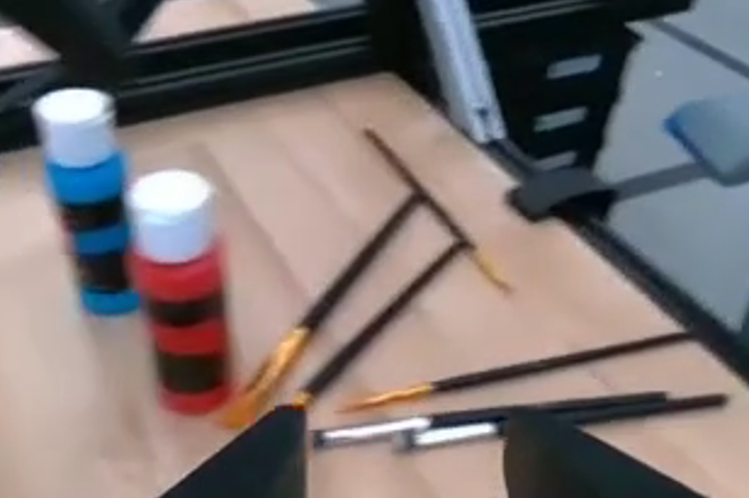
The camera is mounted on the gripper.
The span of the white cap at pixel (169, 195) from edge to edge is 28 mm.
The distance from the camera to the white cap at pixel (169, 195) is 267 mm.
